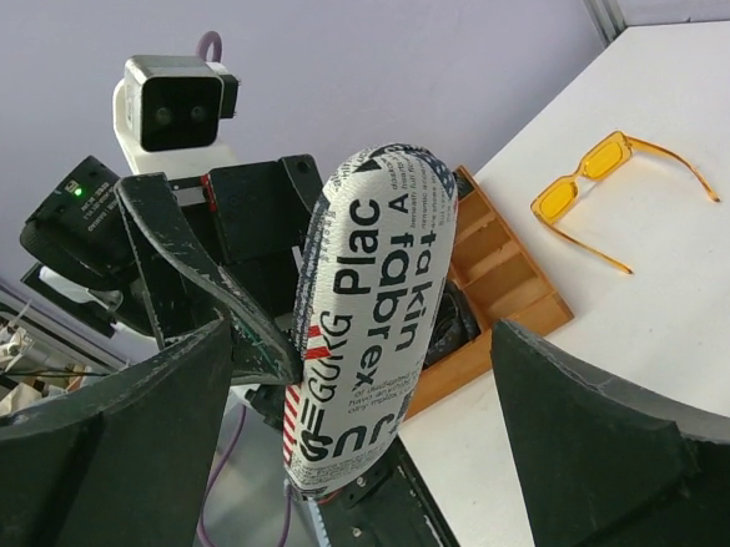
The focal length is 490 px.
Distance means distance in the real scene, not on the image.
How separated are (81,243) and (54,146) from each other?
513 millimetres

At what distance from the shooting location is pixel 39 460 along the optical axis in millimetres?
61

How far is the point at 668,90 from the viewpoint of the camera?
64.9 centimetres

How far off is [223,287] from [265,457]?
59.0 centimetres

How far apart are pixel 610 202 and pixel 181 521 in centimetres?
60.5

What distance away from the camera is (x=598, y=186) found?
24.36 inches

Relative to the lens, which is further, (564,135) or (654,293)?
(564,135)

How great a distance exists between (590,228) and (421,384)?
27.7cm

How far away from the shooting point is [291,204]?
0.848 feet

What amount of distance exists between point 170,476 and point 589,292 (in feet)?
1.676

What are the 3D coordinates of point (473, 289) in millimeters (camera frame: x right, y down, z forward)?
(133, 20, 595)

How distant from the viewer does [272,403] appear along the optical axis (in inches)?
20.67

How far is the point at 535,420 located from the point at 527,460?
0.51 inches

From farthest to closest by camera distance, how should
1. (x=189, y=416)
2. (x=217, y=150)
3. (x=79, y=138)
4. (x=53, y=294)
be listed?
(x=79, y=138) → (x=53, y=294) → (x=217, y=150) → (x=189, y=416)

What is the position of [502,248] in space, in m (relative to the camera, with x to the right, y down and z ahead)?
(0.186, -0.034, 0.659)

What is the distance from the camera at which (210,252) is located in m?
0.228

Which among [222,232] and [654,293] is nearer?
[222,232]

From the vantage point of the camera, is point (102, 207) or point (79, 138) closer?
point (102, 207)

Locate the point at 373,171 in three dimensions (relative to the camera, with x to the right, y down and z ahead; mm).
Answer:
(3, -31, 147)

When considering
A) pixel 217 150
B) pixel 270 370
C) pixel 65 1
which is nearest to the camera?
pixel 270 370

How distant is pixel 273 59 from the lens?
70.4 cm

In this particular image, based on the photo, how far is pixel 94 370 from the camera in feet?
2.626

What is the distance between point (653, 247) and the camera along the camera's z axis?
50.9 cm
